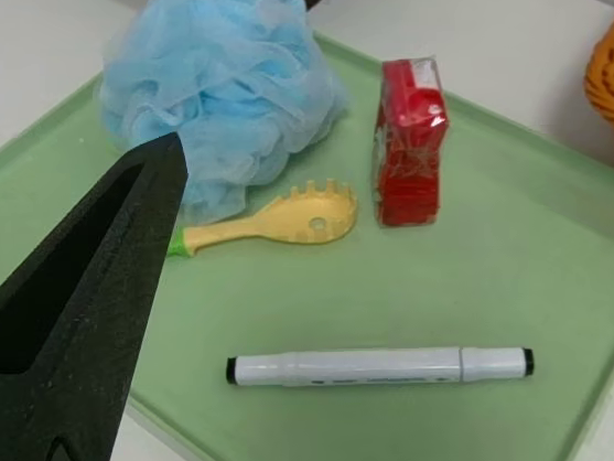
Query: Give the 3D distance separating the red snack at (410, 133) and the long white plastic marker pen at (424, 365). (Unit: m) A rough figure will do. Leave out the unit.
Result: 0.11
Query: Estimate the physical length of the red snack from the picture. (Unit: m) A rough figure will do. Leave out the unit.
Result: 0.10
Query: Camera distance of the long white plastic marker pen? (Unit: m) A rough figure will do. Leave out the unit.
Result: 0.35
